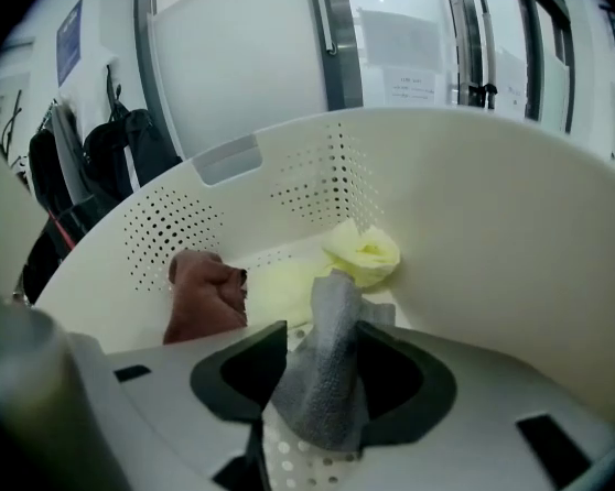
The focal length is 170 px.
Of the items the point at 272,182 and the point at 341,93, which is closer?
the point at 272,182

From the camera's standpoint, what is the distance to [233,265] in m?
0.224

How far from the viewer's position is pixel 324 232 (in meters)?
0.222

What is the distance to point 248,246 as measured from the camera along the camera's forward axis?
21.9cm

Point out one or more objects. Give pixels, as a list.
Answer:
- grey towel (326, 344)
- notice (410, 75)

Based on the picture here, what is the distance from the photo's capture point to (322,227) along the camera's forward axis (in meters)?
0.217

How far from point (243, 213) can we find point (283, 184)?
6.0 cm

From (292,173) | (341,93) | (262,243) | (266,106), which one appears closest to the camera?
(292,173)

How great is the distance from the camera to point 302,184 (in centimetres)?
17.8

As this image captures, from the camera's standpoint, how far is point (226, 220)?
19.2cm

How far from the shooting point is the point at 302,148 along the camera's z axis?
154mm

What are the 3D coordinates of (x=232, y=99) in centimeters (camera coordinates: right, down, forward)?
(-39.5, -73.0, 64.0)

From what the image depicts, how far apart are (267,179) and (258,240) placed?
0.267 feet

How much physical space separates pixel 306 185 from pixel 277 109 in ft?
2.626

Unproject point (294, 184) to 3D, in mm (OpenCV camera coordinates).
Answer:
(-15, -68, 178)

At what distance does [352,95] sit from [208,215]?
2.731 feet

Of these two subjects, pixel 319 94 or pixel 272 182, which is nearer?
pixel 272 182

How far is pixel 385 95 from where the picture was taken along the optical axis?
1.940ft
